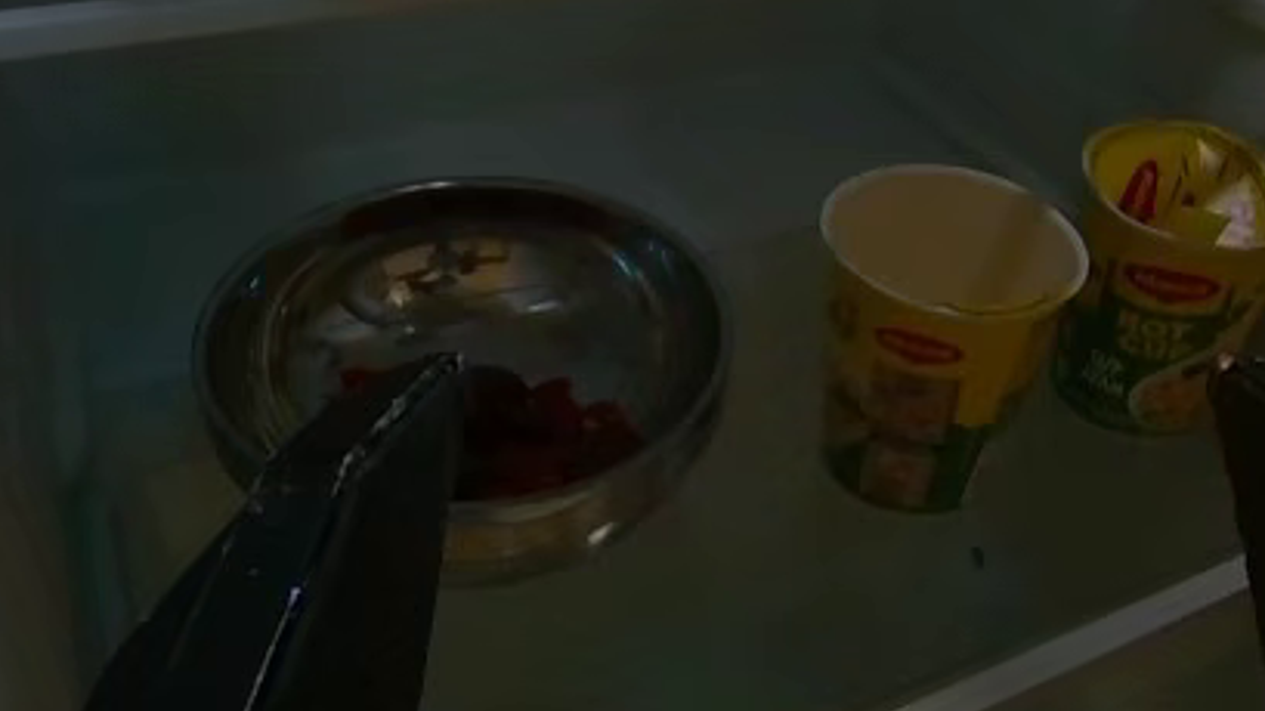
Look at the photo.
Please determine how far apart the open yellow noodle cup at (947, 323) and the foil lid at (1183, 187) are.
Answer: Around 14.1 centimeters
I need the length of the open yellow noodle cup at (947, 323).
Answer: Around 11.9 centimeters
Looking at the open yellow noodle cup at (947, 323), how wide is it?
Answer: Around 7.1 centimeters
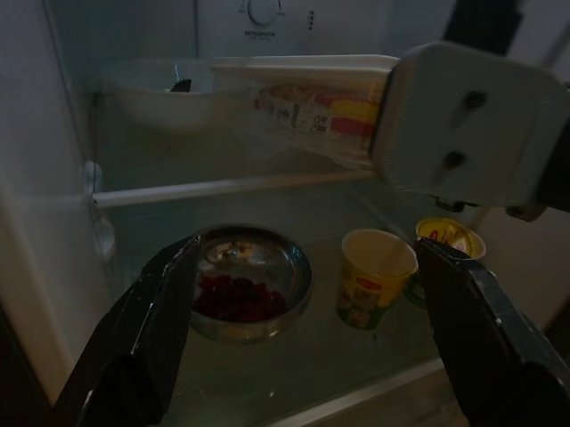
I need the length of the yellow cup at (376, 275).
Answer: Around 11.8 centimeters
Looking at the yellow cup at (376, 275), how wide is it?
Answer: Around 7.0 centimeters
